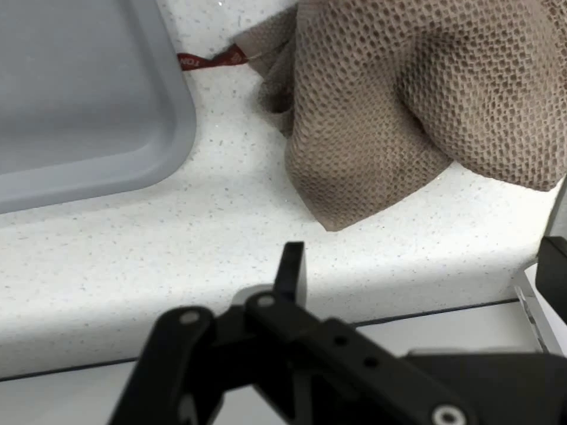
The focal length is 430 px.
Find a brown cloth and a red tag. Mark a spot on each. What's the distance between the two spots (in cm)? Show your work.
Brown cloth: pixel (414, 84), depth ≈ 26.1 cm
Red tag: pixel (231, 58), depth ≈ 25.3 cm
Difference in the image plane ≈ 11.0 cm
Depth difference = 26.1 - 25.3 = 0.8 cm
Distance = sqrt(difference in the image plane^2 + depth difference^2) = sqrt(11.0^2 + 0.8^2) = 11.0 cm
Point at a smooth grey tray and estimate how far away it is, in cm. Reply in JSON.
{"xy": [78, 111], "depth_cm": 26.3}
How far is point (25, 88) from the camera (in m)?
0.249
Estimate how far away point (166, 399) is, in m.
0.079
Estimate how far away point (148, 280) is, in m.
0.369
